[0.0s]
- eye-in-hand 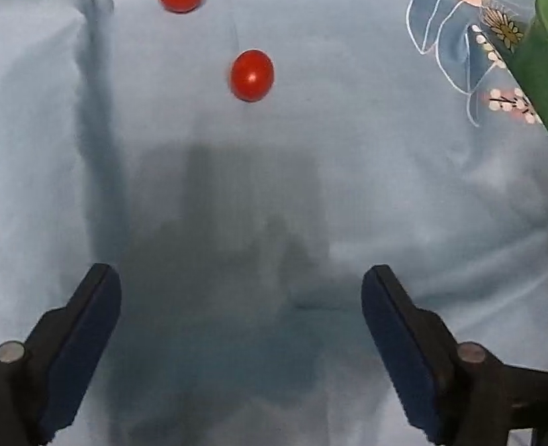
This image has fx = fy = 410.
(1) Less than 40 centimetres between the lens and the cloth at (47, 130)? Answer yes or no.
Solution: yes
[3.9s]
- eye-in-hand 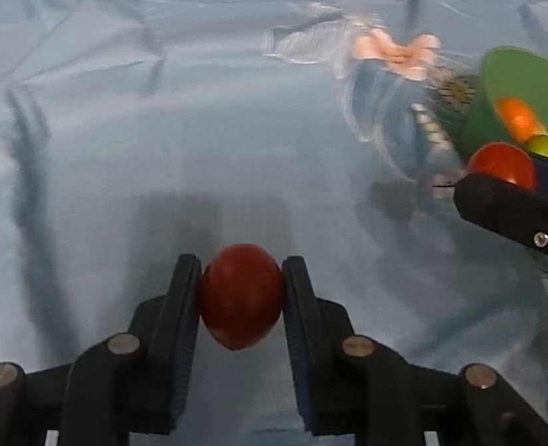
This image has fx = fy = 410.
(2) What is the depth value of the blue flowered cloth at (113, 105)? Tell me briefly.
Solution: That's 25.9 centimetres.
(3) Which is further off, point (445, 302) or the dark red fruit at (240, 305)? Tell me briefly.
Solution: I think point (445, 302).
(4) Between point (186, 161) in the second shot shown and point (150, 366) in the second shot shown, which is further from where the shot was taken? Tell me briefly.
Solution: That would be point (186, 161) in the second shot shown.
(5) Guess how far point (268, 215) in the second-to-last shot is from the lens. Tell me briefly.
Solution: Somewhere near 19.9 centimetres.
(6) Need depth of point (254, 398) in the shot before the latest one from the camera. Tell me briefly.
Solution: Maybe 15.5 centimetres.
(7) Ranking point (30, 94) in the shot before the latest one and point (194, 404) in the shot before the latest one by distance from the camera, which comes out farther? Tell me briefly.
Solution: My answer is point (30, 94) in the shot before the latest one.
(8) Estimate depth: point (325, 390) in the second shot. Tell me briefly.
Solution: Maybe 7.4 centimetres.
